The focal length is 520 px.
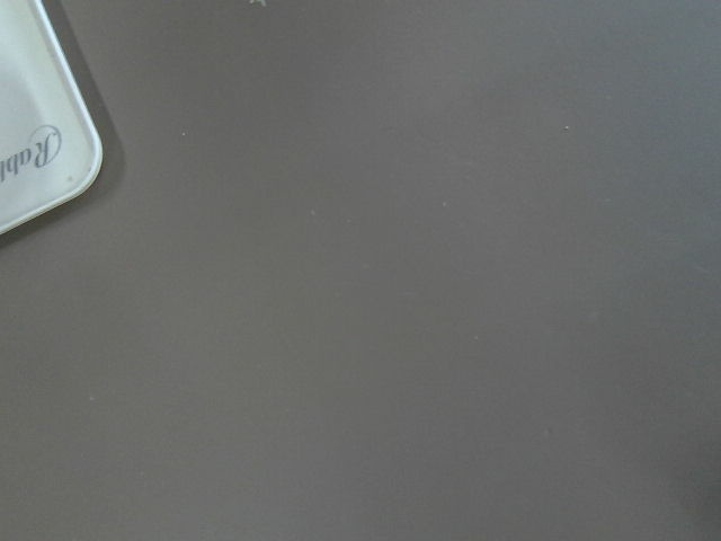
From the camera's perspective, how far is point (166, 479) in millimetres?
379

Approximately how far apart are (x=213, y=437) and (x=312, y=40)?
29.7 centimetres

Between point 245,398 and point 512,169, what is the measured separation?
25.1 cm

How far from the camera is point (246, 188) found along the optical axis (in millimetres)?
381

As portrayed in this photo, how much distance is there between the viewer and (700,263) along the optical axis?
365 millimetres

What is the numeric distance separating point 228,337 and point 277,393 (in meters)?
0.05

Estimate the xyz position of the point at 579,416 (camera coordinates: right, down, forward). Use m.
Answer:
(0.153, 0.100, 0.366)

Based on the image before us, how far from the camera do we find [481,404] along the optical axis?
1.212 feet

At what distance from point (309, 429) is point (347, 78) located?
0.835 feet

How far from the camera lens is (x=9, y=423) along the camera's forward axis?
0.39 metres

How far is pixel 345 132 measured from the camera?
37.8 centimetres

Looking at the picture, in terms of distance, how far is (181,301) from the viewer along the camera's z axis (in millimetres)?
381

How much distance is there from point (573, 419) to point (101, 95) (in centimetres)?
41.4

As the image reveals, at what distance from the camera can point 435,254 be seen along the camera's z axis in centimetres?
37.3

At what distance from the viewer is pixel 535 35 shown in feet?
1.23

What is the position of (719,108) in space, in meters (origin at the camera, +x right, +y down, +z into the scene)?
(0.252, -0.116, 0.367)

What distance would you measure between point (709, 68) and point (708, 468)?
280 millimetres

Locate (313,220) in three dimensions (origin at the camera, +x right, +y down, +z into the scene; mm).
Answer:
(-34, -38, 378)
